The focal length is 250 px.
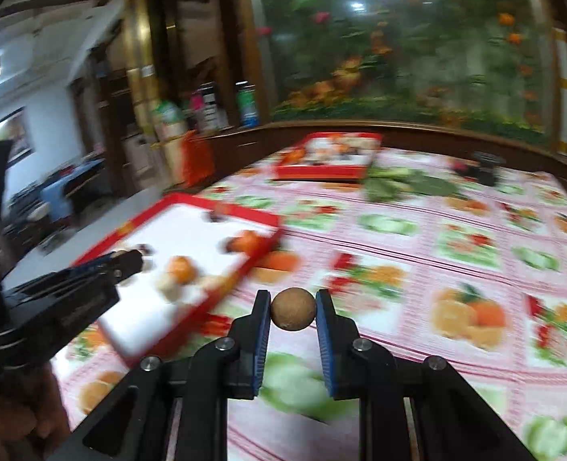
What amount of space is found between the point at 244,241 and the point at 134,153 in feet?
15.296

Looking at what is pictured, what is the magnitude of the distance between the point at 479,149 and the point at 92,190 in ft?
15.250

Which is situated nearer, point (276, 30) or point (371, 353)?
point (371, 353)

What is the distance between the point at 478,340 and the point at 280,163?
510 mm

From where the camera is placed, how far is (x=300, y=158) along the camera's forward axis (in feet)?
1.910

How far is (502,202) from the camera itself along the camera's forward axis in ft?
1.076

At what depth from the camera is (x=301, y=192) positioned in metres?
0.462

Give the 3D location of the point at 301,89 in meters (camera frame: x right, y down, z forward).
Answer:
(0.105, -0.851, 1.322)

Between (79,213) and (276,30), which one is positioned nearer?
(276,30)

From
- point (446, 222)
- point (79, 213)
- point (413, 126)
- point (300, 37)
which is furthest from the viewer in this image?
point (79, 213)

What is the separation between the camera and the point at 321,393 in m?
0.155

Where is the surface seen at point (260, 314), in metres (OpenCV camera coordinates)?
(-0.009, 0.033, 0.094)

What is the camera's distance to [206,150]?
1504 mm

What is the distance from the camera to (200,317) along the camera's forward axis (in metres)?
0.226

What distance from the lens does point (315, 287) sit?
0.254 metres

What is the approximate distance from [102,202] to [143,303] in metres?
4.189

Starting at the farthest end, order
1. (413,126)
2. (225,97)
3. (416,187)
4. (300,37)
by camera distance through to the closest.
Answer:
(225,97)
(300,37)
(413,126)
(416,187)

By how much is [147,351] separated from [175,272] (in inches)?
4.17

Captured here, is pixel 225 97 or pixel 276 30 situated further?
pixel 225 97

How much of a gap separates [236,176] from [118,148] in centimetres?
355.1

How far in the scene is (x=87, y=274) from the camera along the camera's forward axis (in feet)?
0.370

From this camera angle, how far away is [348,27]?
0.963 m

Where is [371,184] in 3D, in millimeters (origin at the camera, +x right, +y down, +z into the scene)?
(159, -85, 425)
